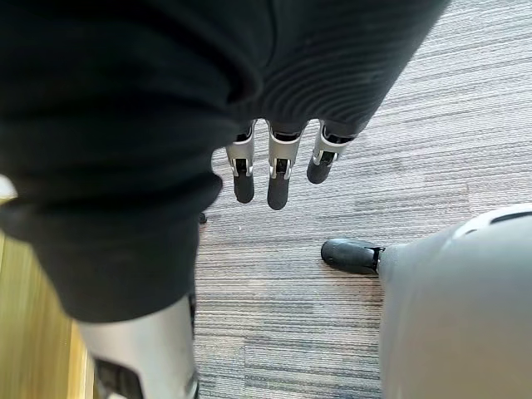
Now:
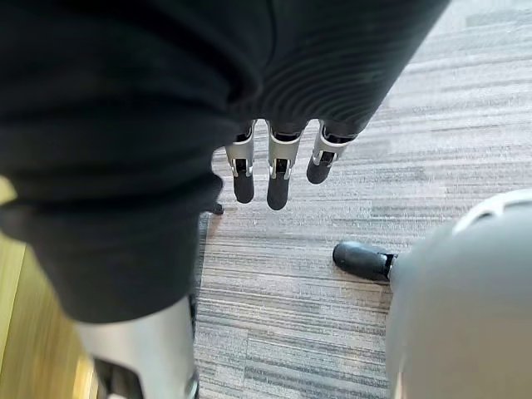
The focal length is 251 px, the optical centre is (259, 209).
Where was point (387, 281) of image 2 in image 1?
[376, 274]
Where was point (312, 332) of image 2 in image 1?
[308, 332]
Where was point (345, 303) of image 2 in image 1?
[338, 300]
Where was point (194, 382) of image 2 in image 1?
on the gripper
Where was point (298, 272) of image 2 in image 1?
[289, 273]
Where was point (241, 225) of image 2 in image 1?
[227, 232]
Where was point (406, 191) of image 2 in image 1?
[386, 183]
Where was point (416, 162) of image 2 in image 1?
[393, 154]
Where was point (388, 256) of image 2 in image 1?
[375, 249]
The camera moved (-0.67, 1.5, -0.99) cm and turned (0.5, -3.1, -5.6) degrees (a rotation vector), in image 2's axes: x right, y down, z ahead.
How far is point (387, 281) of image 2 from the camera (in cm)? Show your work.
Match in image 1: (376, 274)
Lens distortion: small
Without the rotation = (376, 274) rotated by (-0.5, 3.1, 5.6) degrees = (386, 290)
Parallax in y = 290 - 281 = 9 px, too small to triangulate
Depth by eye ≈ 49.7 cm
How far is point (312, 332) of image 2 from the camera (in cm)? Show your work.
Match in image 1: (308, 332)
Lens distortion: small
Without the rotation = (308, 332) rotated by (-0.5, 3.1, 5.6) degrees = (310, 341)
Parallax in y = 341 - 332 = 9 px, too small to triangulate
Depth by eye ≈ 52.8 cm
